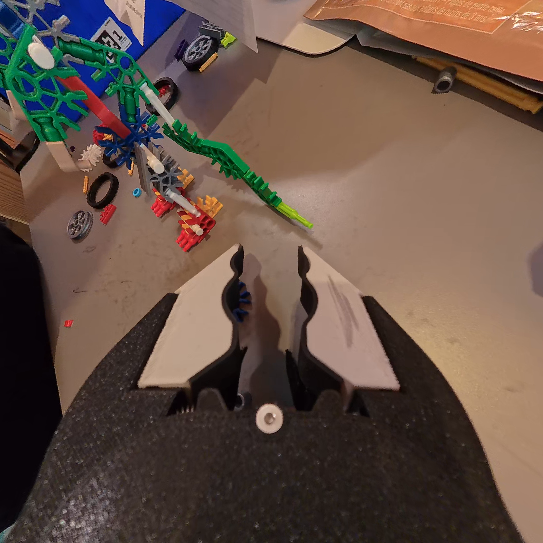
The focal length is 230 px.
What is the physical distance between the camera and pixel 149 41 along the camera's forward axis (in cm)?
31.8

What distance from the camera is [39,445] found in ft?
0.658

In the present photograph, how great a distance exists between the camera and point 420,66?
158 mm

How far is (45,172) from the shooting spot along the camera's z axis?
1.152 feet

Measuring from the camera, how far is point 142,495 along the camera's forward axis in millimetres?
41

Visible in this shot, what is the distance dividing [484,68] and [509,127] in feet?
0.113

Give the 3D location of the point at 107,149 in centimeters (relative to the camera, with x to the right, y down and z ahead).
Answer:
(-10.4, -7.8, 14.6)

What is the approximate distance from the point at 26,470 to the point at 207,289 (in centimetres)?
25.9

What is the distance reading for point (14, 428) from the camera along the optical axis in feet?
0.621

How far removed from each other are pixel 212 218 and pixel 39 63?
0.377ft

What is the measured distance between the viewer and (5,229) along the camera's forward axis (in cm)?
28.8

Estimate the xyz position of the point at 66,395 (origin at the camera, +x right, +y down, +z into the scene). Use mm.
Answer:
(-186, 112, 209)

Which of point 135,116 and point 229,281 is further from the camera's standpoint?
point 135,116

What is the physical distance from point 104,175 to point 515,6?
14.19 inches

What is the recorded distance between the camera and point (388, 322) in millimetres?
82

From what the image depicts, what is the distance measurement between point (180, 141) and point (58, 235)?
0.788ft

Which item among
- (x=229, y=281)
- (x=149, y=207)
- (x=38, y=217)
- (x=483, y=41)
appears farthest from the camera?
(x=38, y=217)

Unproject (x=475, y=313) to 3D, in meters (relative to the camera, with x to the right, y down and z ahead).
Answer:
(0.101, 0.021, 0.113)

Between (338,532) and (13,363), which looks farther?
(13,363)

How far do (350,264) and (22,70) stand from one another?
168mm

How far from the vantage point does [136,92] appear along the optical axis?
0.437 feet

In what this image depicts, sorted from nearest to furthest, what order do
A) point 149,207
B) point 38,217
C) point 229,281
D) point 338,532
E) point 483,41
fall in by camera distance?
point 338,532, point 229,281, point 483,41, point 149,207, point 38,217

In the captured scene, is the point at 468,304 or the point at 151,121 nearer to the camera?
the point at 468,304
